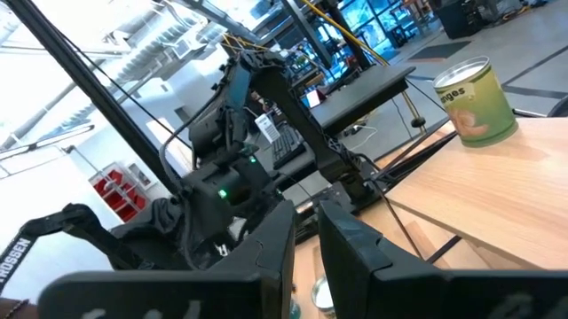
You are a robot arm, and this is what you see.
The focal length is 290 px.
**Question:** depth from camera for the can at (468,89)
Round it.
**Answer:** approximately 36 cm

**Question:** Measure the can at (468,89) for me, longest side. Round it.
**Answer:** approximately 12 cm

